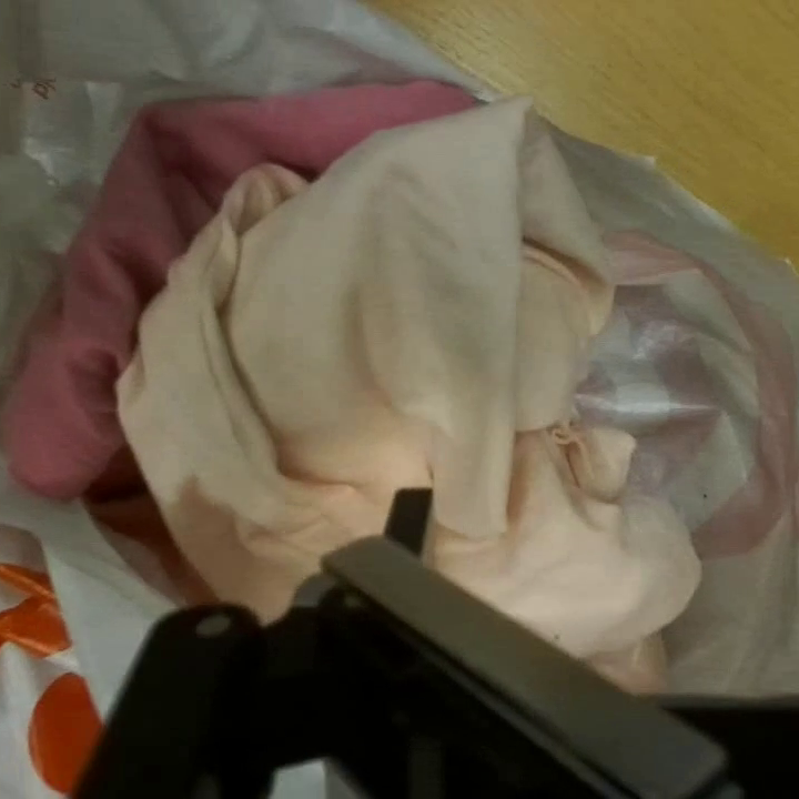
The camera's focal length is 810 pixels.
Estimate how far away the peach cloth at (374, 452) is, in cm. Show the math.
True size ≈ 12.5 cm
Edges: (163, 516), (573, 393)
Apparent size = √((573 - 163)² + (516 - 393)²) = 428 px
Distance from the camera = focal length × true size / apparent size = 810 × 12.5 / 428 = 23.7 cm
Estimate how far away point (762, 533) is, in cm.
32.7
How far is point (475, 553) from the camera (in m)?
0.240
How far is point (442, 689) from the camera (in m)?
0.090
